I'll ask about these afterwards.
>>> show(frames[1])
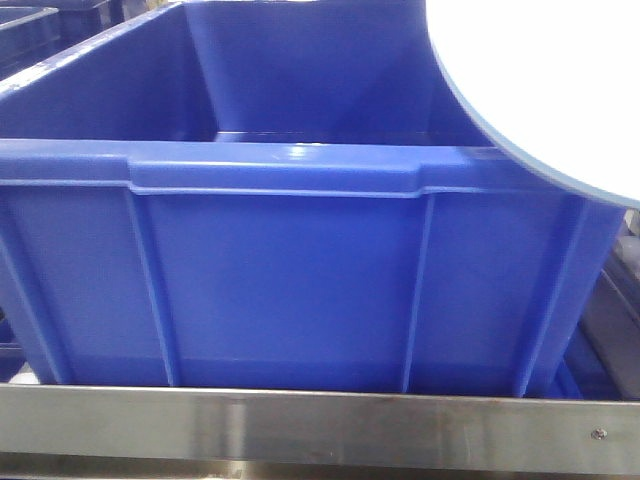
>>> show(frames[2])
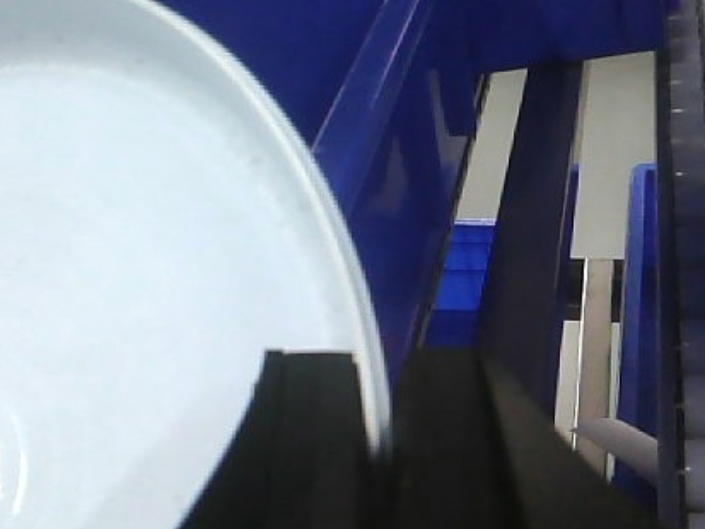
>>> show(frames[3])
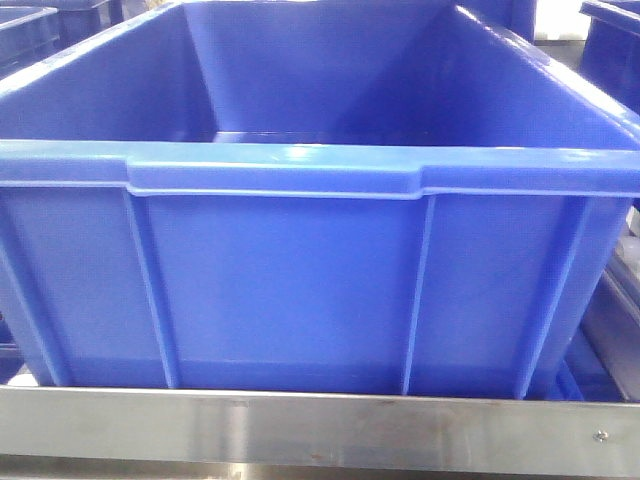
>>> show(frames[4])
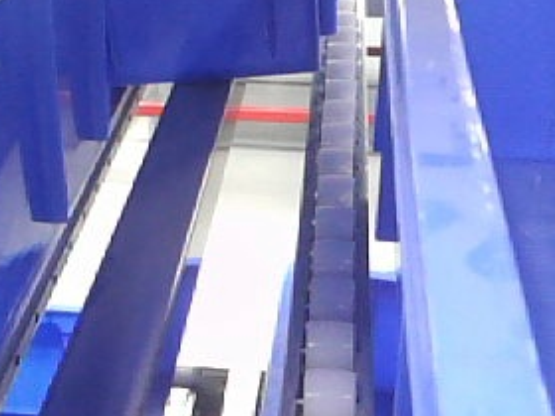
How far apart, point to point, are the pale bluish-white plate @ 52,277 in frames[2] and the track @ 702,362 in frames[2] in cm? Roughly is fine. Close to 35 centimetres.
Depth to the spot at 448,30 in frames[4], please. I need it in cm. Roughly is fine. It's about 29 centimetres away.
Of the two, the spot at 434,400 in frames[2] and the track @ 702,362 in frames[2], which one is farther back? The track @ 702,362 in frames[2] sits farther back.
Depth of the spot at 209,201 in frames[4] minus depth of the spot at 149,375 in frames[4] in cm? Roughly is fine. Approximately 14 centimetres.
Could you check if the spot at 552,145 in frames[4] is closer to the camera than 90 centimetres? Yes
